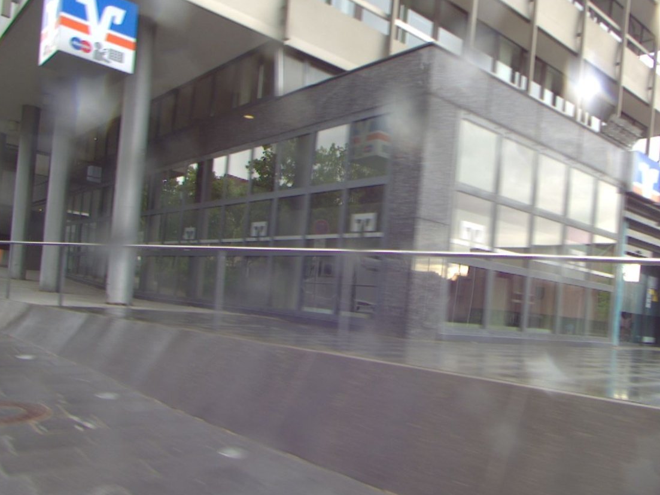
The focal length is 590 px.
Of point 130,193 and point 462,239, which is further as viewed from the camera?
point 130,193

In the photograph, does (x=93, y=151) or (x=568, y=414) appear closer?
(x=568, y=414)

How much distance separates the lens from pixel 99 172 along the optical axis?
1942cm

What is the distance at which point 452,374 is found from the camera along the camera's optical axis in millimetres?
4303

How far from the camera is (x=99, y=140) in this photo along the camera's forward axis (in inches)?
862

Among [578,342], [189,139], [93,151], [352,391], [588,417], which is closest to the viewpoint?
[588,417]

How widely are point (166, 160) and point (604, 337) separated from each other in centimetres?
1087

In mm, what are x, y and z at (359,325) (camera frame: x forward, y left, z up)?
(8584, -454, -1098)

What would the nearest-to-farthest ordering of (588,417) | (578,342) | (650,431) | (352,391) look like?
(650,431), (588,417), (352,391), (578,342)

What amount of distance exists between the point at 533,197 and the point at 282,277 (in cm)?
458

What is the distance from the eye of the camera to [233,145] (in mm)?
12428

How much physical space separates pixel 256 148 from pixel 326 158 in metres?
2.33

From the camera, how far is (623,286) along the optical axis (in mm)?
12380

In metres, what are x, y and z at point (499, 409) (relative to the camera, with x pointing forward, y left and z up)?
(3.87, -1.17, -1.06)

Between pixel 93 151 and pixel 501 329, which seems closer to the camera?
pixel 501 329

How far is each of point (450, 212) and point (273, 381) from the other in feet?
13.3

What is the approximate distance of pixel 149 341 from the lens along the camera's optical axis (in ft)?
22.2

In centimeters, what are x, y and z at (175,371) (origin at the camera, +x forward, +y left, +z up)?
(618, 157, -124)

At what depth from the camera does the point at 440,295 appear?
814 centimetres

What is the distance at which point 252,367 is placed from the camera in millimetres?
5537

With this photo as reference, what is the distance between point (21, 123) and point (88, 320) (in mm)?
15269

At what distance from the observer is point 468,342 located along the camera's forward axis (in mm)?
8481

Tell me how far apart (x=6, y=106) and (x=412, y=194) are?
1553 cm
